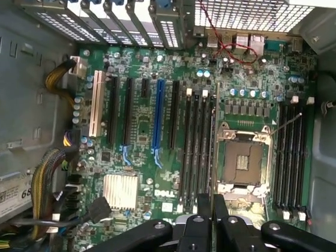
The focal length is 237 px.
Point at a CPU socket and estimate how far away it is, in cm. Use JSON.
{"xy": [242, 163], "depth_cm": 31.4}
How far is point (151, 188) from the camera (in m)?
0.316
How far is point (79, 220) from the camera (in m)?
0.251
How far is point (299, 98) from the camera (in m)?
0.313
